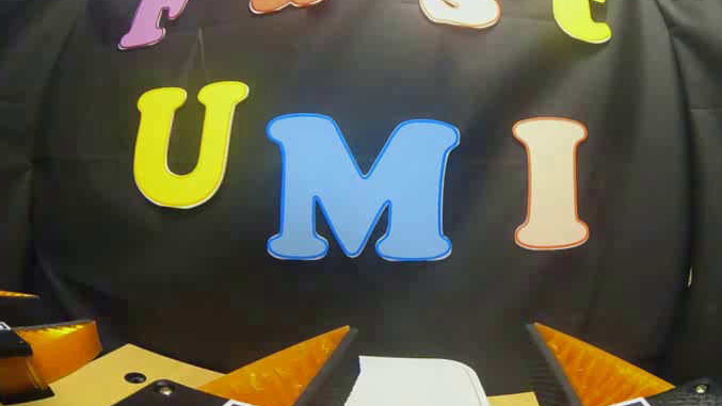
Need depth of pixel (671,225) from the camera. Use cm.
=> 53.4 centimeters
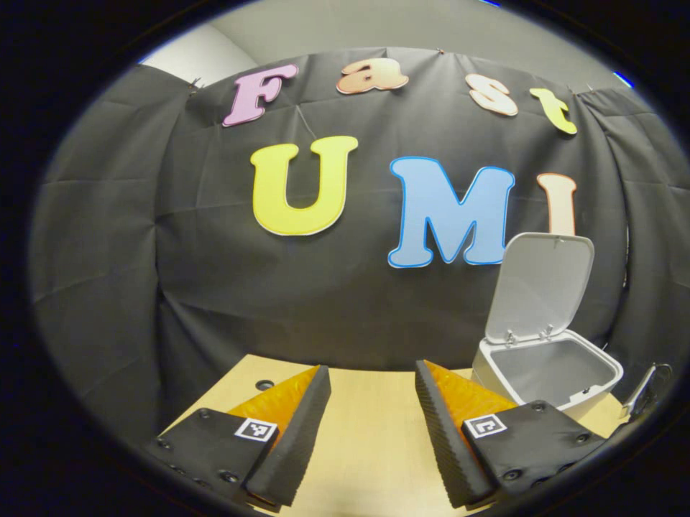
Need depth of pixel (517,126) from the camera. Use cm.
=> 47.7 centimeters
